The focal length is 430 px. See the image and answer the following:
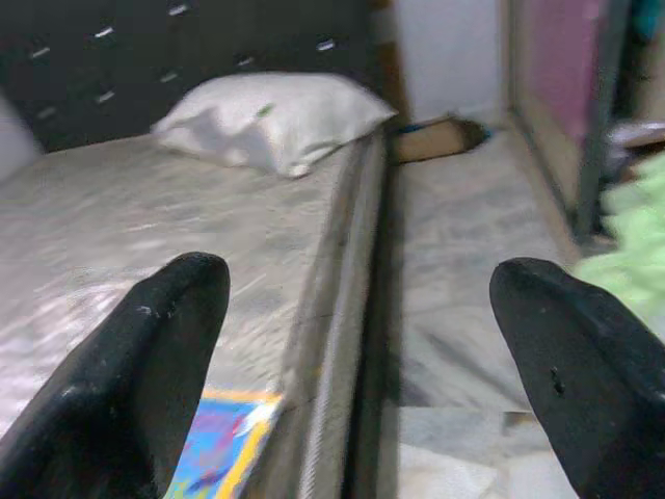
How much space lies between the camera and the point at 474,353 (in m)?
0.933

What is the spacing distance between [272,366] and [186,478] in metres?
0.161

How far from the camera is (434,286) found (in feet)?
3.680

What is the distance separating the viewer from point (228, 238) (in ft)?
2.652

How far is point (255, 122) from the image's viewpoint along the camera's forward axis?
3.204 ft

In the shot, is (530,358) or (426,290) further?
(426,290)

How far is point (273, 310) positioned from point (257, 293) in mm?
54

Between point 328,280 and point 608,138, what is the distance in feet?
2.115

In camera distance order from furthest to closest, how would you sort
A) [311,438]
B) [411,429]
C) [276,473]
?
[411,429], [311,438], [276,473]

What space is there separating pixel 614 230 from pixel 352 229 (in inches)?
17.64

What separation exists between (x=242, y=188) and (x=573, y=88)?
0.762 metres

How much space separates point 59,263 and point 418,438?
2.735 ft

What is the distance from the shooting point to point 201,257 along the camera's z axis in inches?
3.71

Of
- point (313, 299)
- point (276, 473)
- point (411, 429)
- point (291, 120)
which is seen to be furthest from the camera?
point (291, 120)

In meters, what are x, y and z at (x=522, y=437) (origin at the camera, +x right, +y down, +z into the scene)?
(0.345, 0.349, 0.782)

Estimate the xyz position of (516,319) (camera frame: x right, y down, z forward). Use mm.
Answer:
(40, 15, 92)

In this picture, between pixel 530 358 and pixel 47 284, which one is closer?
pixel 530 358

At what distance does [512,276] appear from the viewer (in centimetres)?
9.5

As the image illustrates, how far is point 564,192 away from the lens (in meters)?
1.039

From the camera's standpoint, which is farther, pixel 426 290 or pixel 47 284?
pixel 426 290

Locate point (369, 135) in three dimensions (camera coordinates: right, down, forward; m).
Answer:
(0.088, -0.303, 1.125)

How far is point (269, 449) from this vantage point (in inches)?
17.63

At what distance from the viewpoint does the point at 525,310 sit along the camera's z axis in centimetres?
8.8
